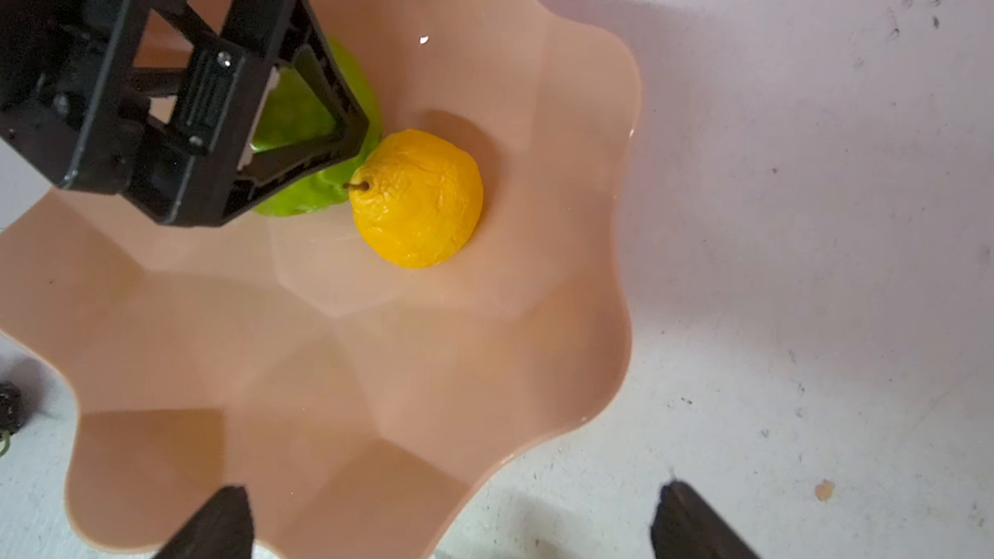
Prompt: Should a person facing the camera turn left to look at the fruit bowl @ (260, 359)?
Response: no

Prompt: Which side edge of the frame is the fruit bowl @ (260, 359) farthest from: left or right?
Response: right

